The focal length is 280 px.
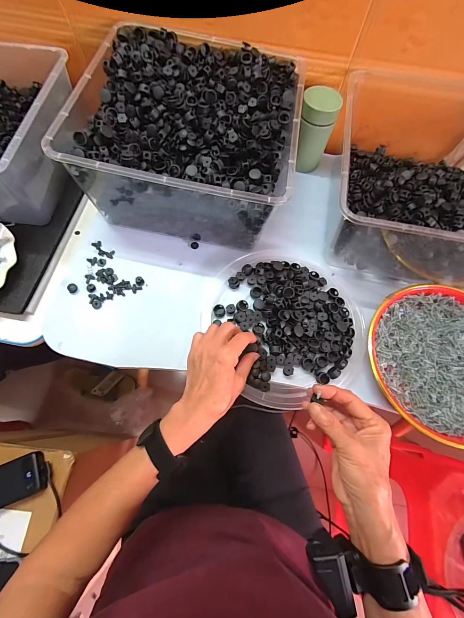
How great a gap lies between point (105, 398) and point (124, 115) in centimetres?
88.8

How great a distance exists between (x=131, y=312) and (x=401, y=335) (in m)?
0.394

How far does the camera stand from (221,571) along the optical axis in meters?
0.253

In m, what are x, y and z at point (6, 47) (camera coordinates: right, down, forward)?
(-0.386, -0.449, 0.476)

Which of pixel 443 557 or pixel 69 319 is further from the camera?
pixel 443 557

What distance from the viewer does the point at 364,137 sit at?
53.3cm

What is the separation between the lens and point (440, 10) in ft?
1.166

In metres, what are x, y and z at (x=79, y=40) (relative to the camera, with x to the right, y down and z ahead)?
(-0.253, -0.446, 0.460)

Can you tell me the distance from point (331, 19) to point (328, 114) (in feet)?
0.367

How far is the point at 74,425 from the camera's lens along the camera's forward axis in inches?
40.19

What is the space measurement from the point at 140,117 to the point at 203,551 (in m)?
0.568

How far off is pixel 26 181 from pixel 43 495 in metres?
0.559

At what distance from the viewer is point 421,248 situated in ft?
1.414

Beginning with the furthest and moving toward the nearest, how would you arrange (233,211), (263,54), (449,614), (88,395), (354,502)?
(88,395) → (449,614) → (263,54) → (233,211) → (354,502)

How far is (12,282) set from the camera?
0.459 metres

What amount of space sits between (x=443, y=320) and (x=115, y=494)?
1.557ft

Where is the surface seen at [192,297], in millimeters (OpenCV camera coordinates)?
(-60, -17, 421)

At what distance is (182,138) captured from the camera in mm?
396

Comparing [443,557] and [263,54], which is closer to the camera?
[263,54]

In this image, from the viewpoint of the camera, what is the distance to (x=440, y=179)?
0.455 metres

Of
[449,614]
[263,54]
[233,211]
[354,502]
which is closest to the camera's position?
[354,502]

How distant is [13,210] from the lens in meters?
0.476

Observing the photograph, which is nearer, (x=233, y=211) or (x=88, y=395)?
(x=233, y=211)
